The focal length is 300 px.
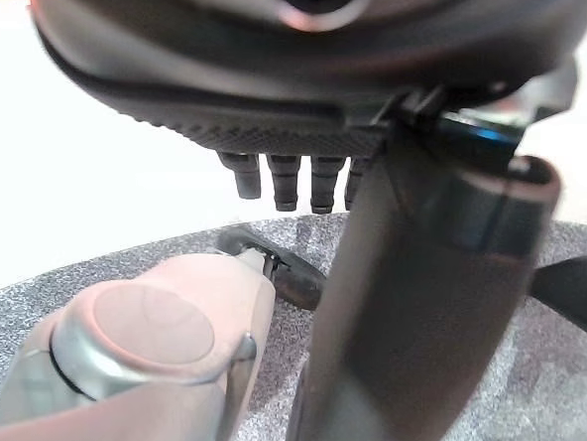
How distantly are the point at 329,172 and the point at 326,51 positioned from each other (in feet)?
0.41

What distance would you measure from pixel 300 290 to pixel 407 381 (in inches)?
15.71

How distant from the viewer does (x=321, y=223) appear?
19.56 inches

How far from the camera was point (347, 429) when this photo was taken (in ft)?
0.23

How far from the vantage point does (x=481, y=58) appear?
0.162ft

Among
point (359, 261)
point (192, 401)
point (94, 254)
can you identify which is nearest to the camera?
point (359, 261)

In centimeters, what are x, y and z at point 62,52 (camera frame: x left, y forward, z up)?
(3.8, 5.1, 2.7)

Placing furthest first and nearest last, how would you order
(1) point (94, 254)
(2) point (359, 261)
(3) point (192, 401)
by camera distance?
(1) point (94, 254)
(3) point (192, 401)
(2) point (359, 261)

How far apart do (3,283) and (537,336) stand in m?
0.88

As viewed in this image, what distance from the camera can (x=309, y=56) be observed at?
0.05 m

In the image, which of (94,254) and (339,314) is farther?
(94,254)

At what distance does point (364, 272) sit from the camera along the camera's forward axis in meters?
0.06

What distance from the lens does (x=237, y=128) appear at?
0.07m

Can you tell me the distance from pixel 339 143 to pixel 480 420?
64.4 cm

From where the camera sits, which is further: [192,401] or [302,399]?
[192,401]

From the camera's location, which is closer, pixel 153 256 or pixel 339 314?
pixel 339 314

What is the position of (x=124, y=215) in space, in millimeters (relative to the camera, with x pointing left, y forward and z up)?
(265, 480, 8)

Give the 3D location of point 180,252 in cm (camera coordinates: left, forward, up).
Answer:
(17.9, 48.2, -5.2)

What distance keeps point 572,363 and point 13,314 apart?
94.0 centimetres

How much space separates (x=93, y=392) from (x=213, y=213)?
0.37m

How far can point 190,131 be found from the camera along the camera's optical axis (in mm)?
70

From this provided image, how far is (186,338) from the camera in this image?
0.529 ft

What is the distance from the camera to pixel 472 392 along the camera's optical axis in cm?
6.3
